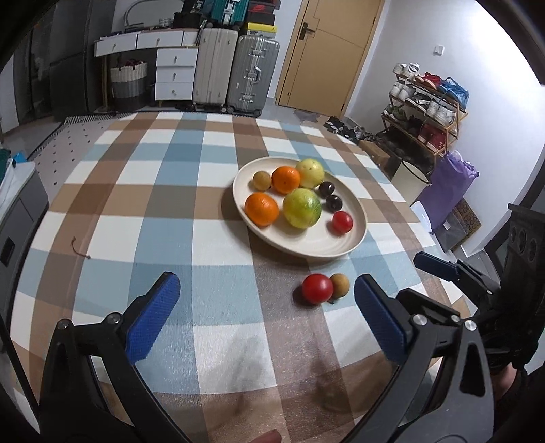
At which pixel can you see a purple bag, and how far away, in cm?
(446,190), 98.6 cm

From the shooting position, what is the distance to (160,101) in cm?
152.3

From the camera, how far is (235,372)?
139mm

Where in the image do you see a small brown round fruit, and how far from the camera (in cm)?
(339, 285), 20.2 cm

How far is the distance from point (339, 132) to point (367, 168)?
60.83 inches

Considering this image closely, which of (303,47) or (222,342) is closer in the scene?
(222,342)

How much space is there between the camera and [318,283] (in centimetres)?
19.3

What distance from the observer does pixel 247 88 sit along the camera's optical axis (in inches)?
61.15

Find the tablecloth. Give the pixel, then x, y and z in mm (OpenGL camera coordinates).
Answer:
(163, 211), at (-131, 2, -242)

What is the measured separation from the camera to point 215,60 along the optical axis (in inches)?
52.17

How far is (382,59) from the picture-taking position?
163.2 cm

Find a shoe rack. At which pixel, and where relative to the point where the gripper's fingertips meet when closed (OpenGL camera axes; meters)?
(429,105), offset (1.165, 0.806, -0.884)

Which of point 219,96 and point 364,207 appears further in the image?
point 219,96

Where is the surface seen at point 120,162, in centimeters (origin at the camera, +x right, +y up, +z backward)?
(-25.1, 8.6, -28.5)

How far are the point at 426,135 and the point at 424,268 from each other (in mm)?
1501

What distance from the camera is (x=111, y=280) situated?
0.16 metres

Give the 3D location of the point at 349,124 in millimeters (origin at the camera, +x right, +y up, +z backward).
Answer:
(1012, 1093, -2285)

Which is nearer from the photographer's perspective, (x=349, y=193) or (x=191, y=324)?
(x=191, y=324)

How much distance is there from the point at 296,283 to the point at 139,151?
341 millimetres

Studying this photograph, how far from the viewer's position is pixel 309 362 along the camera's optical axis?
0.514ft

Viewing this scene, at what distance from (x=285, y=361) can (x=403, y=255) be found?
260mm

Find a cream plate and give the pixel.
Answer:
[306,250]

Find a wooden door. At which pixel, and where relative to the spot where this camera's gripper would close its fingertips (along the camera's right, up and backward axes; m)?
(324, 55), offset (0.635, 1.801, -1.657)
